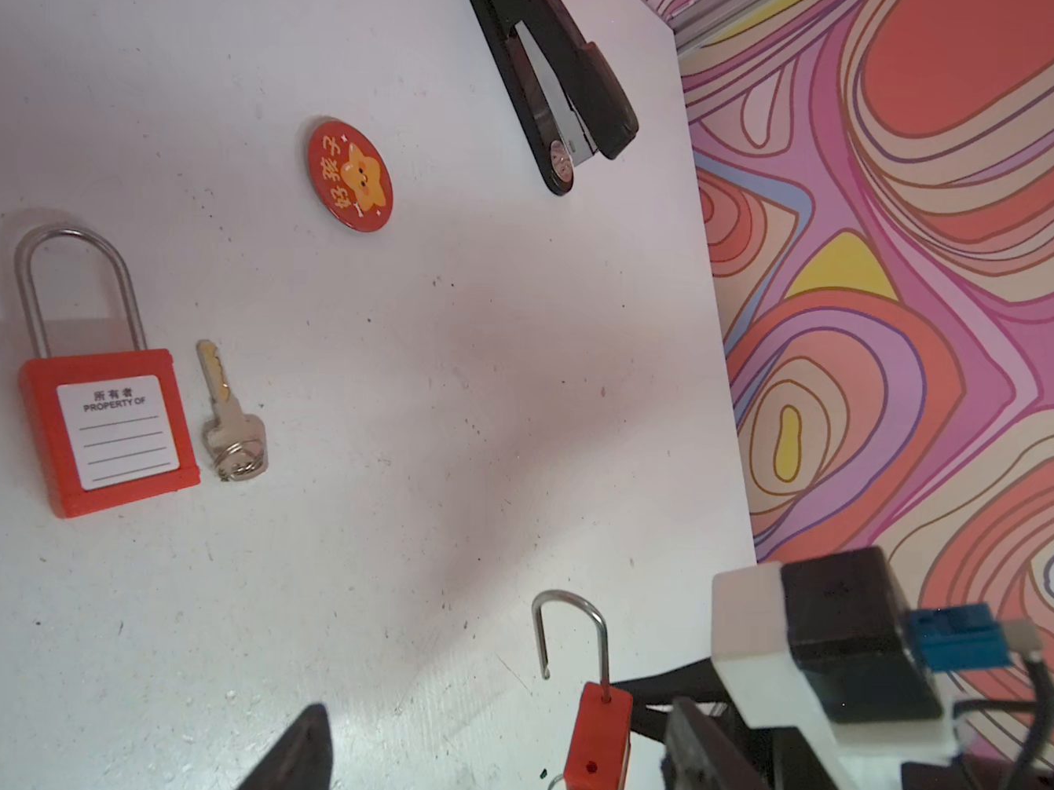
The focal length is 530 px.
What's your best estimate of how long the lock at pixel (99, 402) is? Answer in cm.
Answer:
close to 8.9 centimetres
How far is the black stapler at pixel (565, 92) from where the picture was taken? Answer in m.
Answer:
Estimated at 0.363 metres.
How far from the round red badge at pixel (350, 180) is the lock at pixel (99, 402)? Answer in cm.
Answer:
Roughly 15.2 centimetres.
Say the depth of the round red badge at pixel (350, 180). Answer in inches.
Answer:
Approximately 10.2 inches.
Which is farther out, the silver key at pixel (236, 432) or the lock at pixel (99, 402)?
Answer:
The silver key is further.
